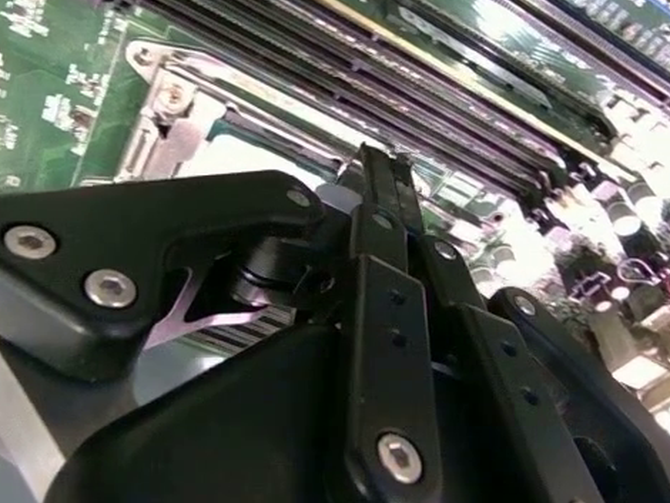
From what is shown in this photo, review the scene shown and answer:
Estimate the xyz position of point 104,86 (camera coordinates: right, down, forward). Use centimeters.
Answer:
(-6.9, -5.0, 16.5)

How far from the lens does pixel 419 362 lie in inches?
3.18

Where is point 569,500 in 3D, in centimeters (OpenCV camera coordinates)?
(2.8, 3.0, 6.9)

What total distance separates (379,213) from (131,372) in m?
0.06

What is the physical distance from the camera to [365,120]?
0.17 m

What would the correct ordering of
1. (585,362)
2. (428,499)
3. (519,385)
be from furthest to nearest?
(585,362) → (519,385) → (428,499)

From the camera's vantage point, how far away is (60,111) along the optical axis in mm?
171

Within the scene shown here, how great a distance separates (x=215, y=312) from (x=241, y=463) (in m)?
0.04

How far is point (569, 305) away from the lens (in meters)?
0.22

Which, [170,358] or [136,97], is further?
[170,358]

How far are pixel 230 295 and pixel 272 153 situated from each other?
72 millimetres

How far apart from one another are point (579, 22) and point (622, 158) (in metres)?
0.04

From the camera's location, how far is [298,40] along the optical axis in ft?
0.49

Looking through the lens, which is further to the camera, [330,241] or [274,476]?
[330,241]

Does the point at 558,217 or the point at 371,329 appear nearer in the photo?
the point at 371,329

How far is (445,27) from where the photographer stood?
14.3 cm

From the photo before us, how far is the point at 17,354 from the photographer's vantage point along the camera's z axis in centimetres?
7.0

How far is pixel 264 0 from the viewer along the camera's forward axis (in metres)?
0.14

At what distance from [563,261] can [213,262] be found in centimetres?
14.7

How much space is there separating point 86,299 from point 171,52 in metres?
0.11

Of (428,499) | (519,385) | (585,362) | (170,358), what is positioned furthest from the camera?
(170,358)

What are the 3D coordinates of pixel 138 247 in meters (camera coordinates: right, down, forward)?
(-0.028, -0.001, 0.080)

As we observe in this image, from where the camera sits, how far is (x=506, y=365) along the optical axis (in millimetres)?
88
